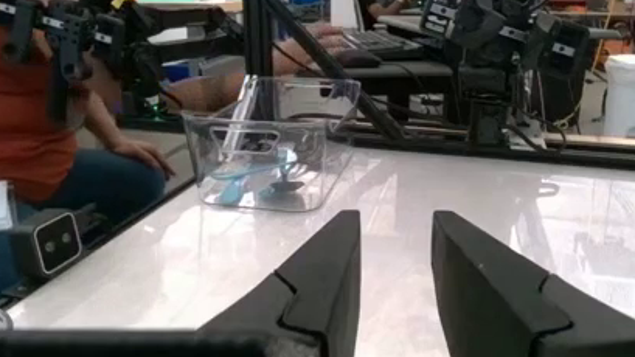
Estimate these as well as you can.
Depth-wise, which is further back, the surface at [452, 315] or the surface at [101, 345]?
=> surface at [452, 315]
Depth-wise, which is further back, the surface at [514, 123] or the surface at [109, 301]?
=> surface at [514, 123]
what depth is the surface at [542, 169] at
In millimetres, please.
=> 700
